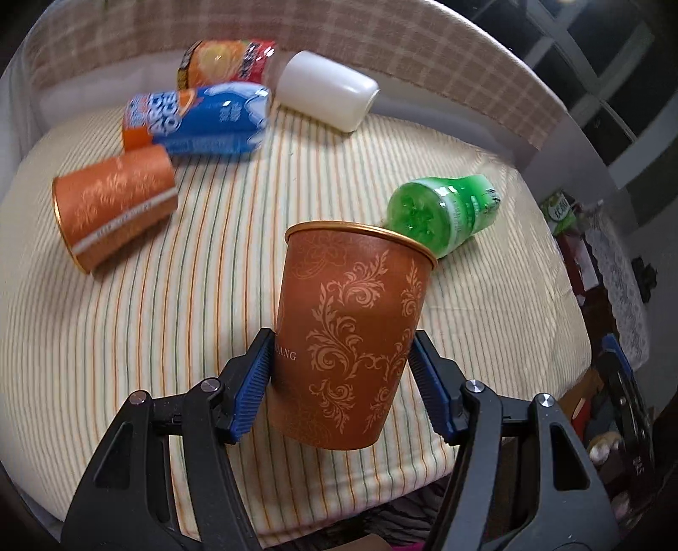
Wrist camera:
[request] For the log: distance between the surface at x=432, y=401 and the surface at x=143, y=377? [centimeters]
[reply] 15.6 cm
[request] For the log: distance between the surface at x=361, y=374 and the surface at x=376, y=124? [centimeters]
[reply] 31.2 cm
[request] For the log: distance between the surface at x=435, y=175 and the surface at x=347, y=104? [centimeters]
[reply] 13.6 cm
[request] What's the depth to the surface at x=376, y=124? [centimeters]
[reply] 30.0 cm
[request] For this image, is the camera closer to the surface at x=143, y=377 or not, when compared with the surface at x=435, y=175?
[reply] yes
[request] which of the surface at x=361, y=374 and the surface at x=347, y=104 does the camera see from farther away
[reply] the surface at x=347, y=104
